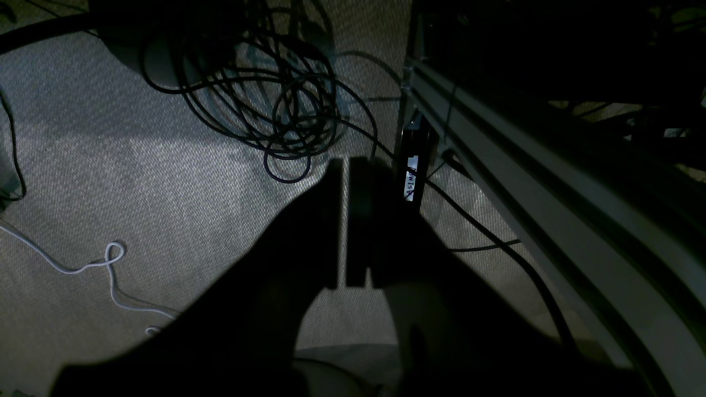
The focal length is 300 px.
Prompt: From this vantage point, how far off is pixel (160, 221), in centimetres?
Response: It's about 75.5 cm away.

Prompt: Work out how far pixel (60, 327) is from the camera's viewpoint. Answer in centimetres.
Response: 98.9 cm from the camera.

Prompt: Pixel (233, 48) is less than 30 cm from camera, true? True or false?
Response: False.

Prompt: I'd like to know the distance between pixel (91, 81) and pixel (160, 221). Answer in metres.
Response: Straight line: 0.337 m.

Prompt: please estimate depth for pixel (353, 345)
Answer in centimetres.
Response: About 105.1 cm.

